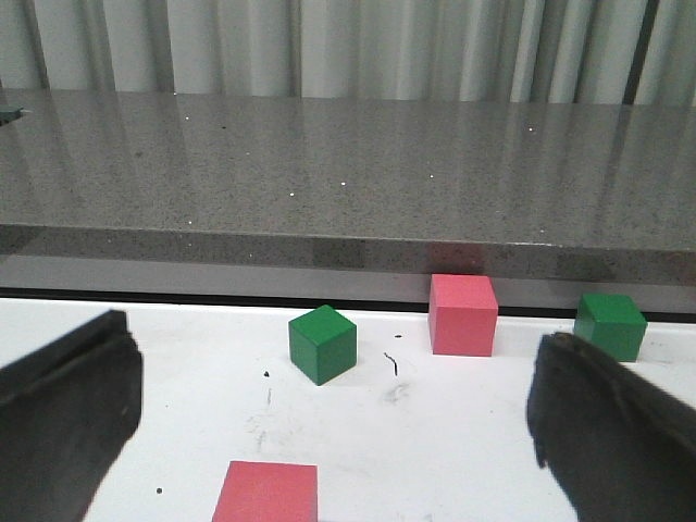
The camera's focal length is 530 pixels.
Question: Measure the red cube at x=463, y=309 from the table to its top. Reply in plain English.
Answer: In this pose, the height of the red cube at x=463, y=309 is 6.0 centimeters.

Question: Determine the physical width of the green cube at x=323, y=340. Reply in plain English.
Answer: The width across the green cube at x=323, y=340 works out to 7.2 centimeters.

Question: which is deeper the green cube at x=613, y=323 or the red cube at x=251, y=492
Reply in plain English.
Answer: From the camera's viewpoint, the farther of the green cube at x=613, y=323 and the red cube at x=251, y=492 is the green cube.

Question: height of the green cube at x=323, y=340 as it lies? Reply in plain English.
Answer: The green cube at x=323, y=340 stands 4.9 centimeters high.

